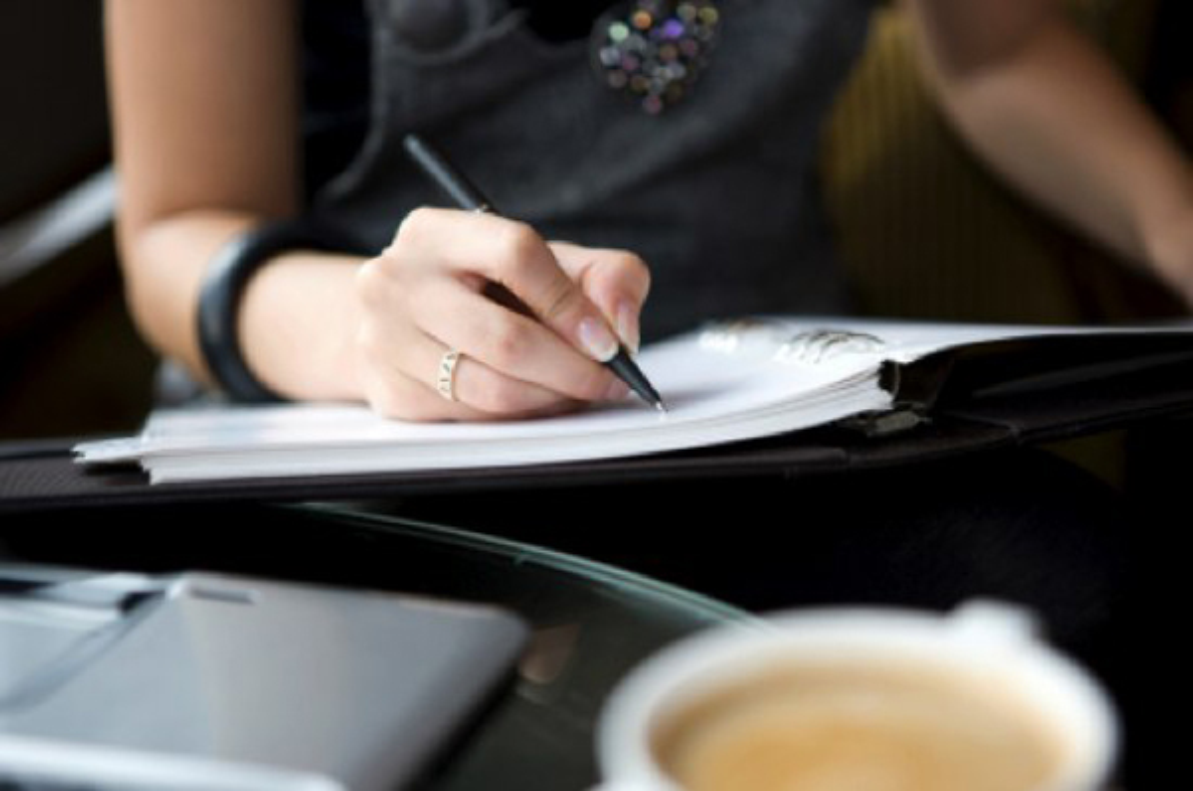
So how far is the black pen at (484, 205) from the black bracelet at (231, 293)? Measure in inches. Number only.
5.4
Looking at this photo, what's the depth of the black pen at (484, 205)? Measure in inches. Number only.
30.5
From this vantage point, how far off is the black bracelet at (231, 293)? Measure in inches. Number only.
34.5
